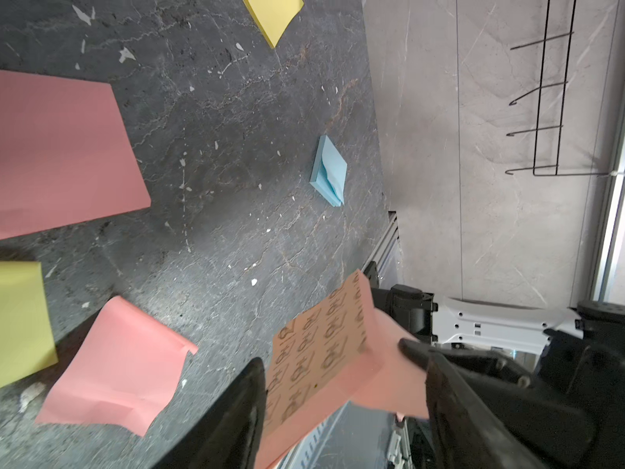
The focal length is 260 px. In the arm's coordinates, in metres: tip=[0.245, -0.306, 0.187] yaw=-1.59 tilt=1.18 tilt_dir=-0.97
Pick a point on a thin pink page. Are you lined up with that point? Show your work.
Thin pink page: at (57, 173)
Going straight down, the gripper lands at: (120, 320)
Error right in the image ≈ -0.035 m
Error up in the image ≈ 0.081 m
Image right, in the arm's axes = (cos(yaw), sin(yaw)) = (cos(-1.59), sin(-1.59)) = (-0.019, -1.000)
Image up, in the arm's axes = (-sin(yaw), cos(yaw)) = (1.000, -0.019)
Move = error right * image right + error up * image up = -0.035 * (-0.019, -1.000) + 0.081 * (1.000, -0.019) = (0.082, 0.033) m
New position = tip + move = (0.245, -0.306) + (0.082, 0.033) = (0.327, -0.273) m
Length of the move = sqrt(0.082^2 + 0.033^2) = 0.088 m
Lined up (within 0.02 m)? 0.088 >= 0.02, so no
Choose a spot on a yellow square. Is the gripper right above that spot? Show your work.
Yellow square: at (268, 17)
Going straight down, the gripper lands at: (120, 320)
Error right in the image ≈ 0.109 m
Error up in the image ≈ 0.279 m
Image right, in the arm's axes = (cos(yaw), sin(yaw)) = (cos(-1.59), sin(-1.59)) = (-0.019, -1.000)
Image up, in the arm's axes = (-sin(yaw), cos(yaw)) = (1.000, -0.019)
Move = error right * image right + error up * image up = 0.109 * (-0.019, -1.000) + 0.279 * (1.000, -0.019) = (0.277, -0.114) m
New position = tip + move = (0.245, -0.306) + (0.277, -0.114) = (0.522, -0.420) m
Length of the move = sqrt(0.277^2 + (-0.114)^2) = 0.300 m
Lined up (within 0.02 m)? 0.300 >= 0.02, so no
